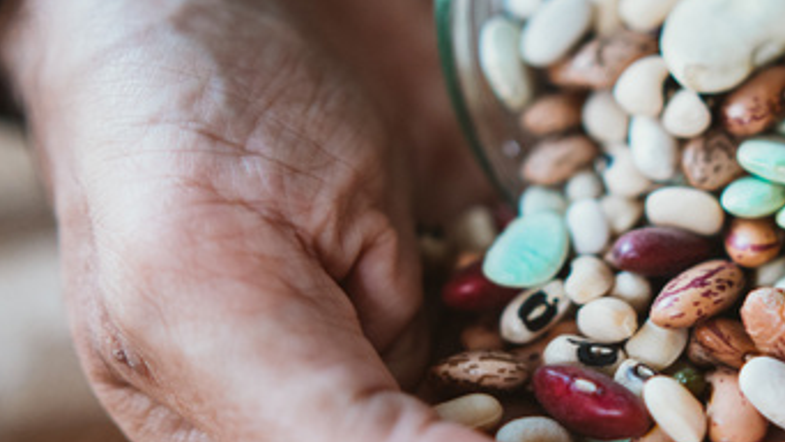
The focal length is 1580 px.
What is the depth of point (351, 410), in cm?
17.9
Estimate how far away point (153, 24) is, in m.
0.231
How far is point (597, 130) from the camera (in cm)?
24.2
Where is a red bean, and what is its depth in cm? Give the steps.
Position in the image: (588, 401)
Endpoints: (535, 378), (648, 427)
Span in pixels = √((648 - 535)² + (427 - 378)²) = 123 px
True span ≈ 1.6 cm
Distance from the camera = focal length × true span / span in pixels = 1580 × 1.6 / 123 = 20.6 cm
